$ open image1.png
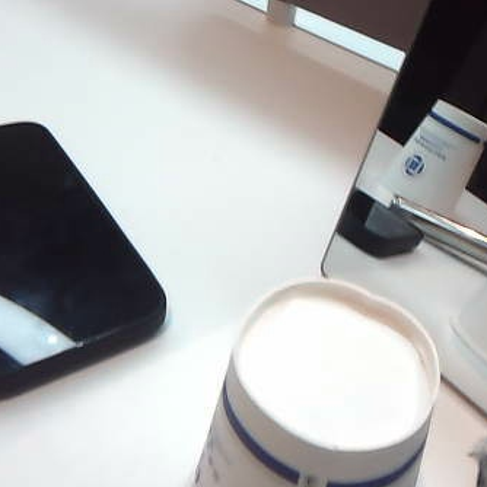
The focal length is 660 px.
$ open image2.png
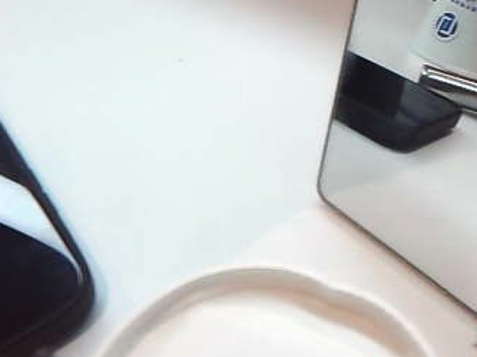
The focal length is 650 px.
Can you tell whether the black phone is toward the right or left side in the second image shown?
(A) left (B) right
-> B
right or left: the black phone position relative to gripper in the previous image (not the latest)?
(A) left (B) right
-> A
